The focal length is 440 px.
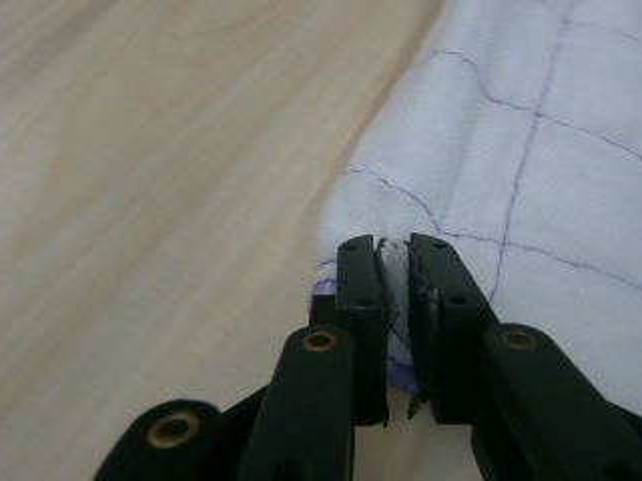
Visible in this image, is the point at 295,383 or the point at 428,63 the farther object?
the point at 428,63

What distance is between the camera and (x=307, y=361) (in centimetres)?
6.5

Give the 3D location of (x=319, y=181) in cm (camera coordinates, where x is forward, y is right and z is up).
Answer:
(13.0, 0.0, 1.8)

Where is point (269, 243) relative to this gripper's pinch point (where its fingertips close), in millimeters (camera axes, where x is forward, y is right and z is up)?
(12, -33, 7)

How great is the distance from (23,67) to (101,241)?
7.4 centimetres

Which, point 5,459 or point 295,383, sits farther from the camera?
point 5,459

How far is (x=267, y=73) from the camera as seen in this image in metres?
0.148

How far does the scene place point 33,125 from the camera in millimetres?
143

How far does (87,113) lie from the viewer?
0.471ft

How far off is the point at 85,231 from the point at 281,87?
0.242 ft

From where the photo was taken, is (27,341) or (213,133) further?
(213,133)

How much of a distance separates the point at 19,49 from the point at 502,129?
164 mm

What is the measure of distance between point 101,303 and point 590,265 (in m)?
0.132

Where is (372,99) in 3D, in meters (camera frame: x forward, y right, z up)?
(0.142, 0.017, 0.046)

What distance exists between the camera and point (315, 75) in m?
0.146

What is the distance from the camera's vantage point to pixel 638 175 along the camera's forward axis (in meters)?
0.131

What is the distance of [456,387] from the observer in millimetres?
75

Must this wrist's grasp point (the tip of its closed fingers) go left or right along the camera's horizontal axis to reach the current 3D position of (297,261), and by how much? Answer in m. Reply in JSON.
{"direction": "left", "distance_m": 0.025}

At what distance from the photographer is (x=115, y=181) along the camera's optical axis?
134 millimetres

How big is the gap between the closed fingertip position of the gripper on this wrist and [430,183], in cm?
2.6

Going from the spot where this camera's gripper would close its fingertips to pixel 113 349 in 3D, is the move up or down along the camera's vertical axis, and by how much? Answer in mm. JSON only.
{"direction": "down", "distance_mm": 20}

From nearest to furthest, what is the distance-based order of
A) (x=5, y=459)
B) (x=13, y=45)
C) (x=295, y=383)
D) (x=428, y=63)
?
(x=295, y=383) → (x=5, y=459) → (x=428, y=63) → (x=13, y=45)

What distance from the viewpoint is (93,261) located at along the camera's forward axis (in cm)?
12.4

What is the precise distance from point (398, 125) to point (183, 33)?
87 mm

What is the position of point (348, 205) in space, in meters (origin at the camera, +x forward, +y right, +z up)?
(0.107, 0.007, 0.009)

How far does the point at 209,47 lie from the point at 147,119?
3.4cm

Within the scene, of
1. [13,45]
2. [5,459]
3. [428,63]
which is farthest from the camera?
[13,45]
